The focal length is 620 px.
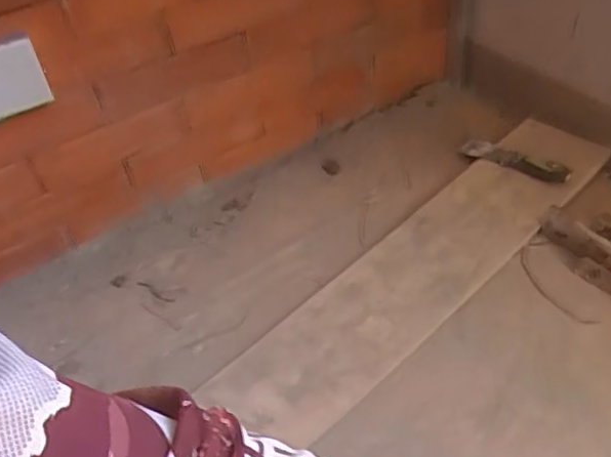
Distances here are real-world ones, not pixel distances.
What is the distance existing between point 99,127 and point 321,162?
1.177ft

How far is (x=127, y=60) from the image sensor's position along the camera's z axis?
827mm

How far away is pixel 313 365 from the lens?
745 millimetres

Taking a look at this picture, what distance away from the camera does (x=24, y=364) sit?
0.882ft

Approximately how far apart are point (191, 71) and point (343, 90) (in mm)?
270

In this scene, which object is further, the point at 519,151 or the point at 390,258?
the point at 519,151

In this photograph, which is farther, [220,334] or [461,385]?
[220,334]

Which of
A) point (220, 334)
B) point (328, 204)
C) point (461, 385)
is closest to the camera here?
point (461, 385)

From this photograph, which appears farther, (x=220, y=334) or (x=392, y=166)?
(x=392, y=166)

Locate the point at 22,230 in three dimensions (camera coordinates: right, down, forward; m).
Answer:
(-0.394, 0.002, 0.868)

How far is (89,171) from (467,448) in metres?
0.624

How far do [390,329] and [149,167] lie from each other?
43.5 cm

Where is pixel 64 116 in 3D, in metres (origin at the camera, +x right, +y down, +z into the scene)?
(-0.323, -0.150, 0.835)

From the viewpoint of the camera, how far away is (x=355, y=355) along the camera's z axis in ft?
2.420

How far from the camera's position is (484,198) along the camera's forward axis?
0.935 meters

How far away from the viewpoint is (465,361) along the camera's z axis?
720 mm

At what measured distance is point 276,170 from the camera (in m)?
1.032

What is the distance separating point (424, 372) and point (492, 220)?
0.264 meters

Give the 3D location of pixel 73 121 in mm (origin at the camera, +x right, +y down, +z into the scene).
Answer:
(-314, -145, 844)

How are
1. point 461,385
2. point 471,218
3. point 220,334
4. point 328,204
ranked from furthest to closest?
1. point 328,204
2. point 471,218
3. point 220,334
4. point 461,385

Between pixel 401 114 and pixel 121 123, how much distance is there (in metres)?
0.513

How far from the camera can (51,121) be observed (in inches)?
32.73

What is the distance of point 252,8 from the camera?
0.867 metres
